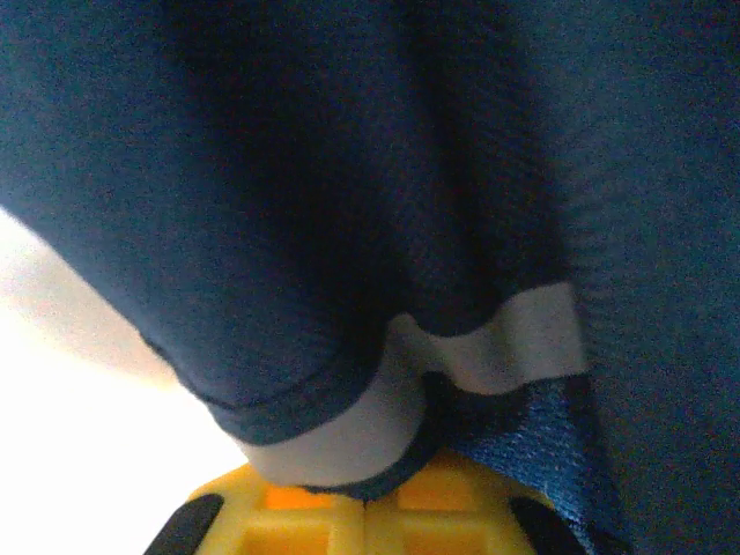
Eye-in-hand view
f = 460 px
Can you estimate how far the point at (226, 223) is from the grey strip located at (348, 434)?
0.029 m
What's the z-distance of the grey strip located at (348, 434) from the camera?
0.056 m
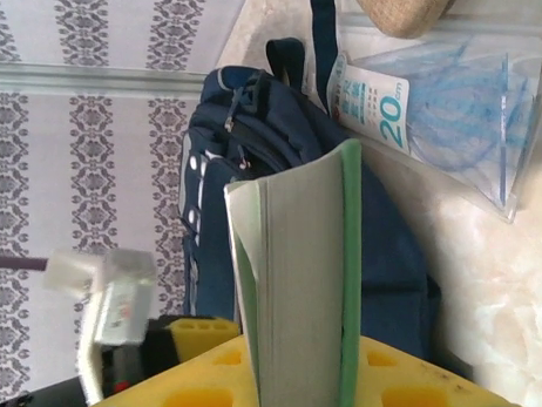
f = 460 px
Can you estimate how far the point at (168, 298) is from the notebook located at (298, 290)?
0.779 m
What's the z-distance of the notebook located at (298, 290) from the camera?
0.064 m
